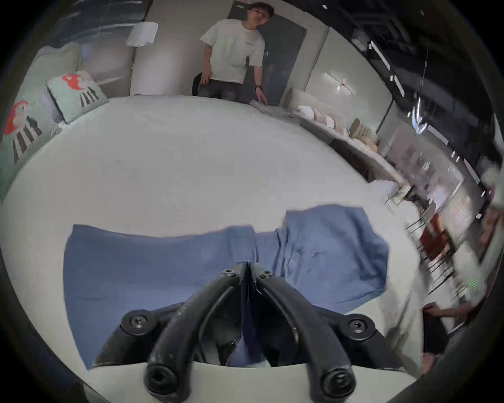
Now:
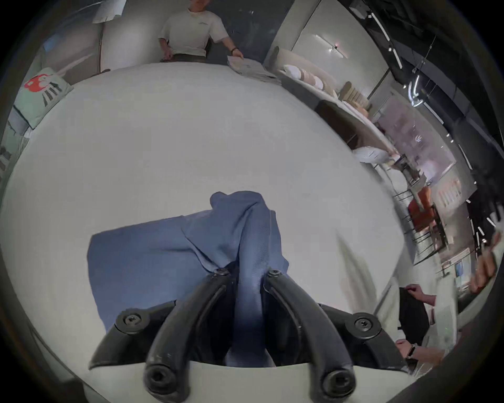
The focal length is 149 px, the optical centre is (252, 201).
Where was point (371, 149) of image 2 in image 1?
[382, 182]
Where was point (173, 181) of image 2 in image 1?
[231, 185]
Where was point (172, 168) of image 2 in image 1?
[229, 176]
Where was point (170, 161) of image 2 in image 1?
[226, 171]
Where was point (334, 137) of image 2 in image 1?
[349, 169]
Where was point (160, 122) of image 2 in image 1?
[210, 142]
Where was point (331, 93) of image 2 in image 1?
[342, 131]
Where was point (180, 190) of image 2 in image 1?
[238, 193]
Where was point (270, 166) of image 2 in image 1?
[304, 186]
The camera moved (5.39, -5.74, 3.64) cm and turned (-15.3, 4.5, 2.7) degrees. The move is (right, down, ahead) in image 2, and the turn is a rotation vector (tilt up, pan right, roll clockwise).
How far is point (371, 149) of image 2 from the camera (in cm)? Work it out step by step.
Match in image 1: (382, 182)
Lens distortion: too large to triangulate
Depth ≈ 141.1 cm
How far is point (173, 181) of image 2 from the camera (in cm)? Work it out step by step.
Match in image 1: (231, 185)
Lens distortion: too large to triangulate
Depth ≈ 18.5 cm
